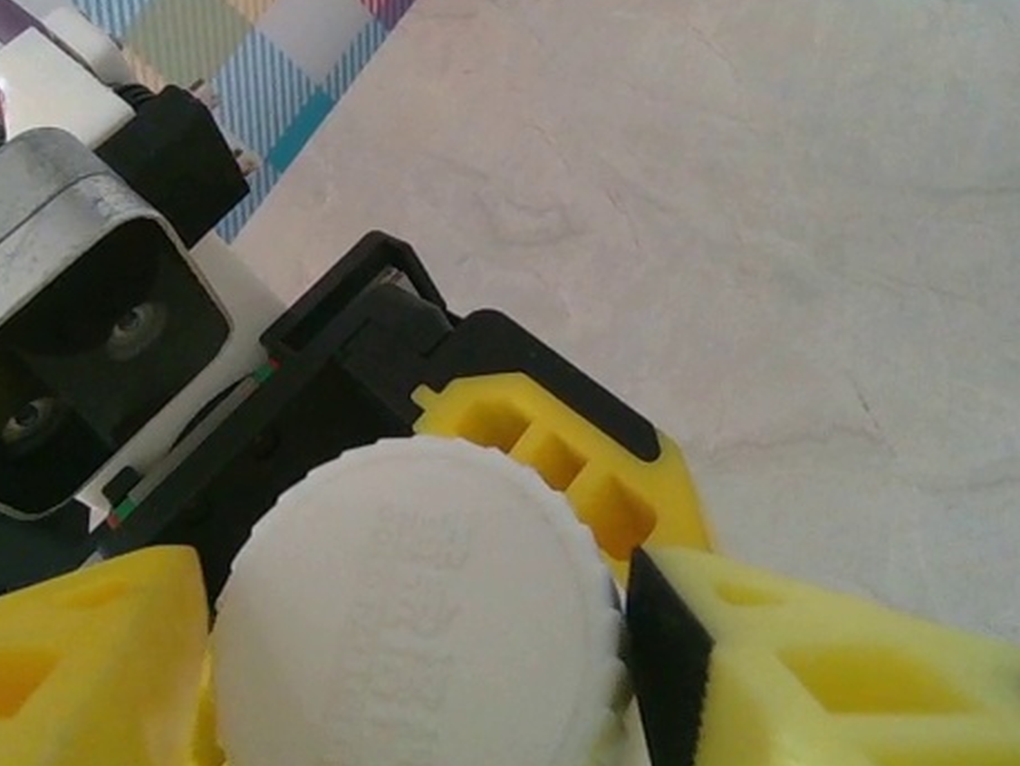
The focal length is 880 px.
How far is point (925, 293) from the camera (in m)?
0.38
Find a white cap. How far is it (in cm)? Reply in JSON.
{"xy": [420, 624], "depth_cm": 8.2}
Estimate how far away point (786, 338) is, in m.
0.41
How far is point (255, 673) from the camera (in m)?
0.08
